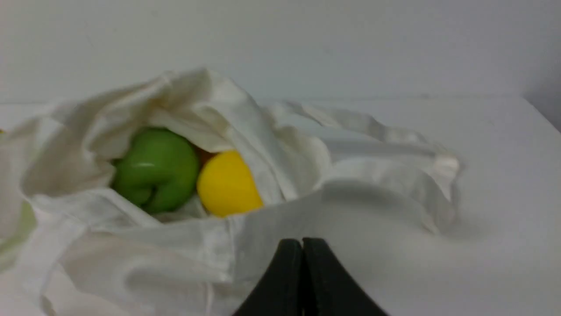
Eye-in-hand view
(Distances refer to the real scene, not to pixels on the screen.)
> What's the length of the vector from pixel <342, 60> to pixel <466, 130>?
19.5 cm
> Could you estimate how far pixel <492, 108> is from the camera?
59.0 cm
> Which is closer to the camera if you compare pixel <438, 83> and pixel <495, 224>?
pixel <495, 224>
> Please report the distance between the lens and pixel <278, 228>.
28.3 cm
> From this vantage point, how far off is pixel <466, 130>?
53.6 cm
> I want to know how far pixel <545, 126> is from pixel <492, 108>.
7.2 cm
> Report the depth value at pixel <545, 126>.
54.7 cm
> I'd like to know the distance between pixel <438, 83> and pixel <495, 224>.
28.5 cm
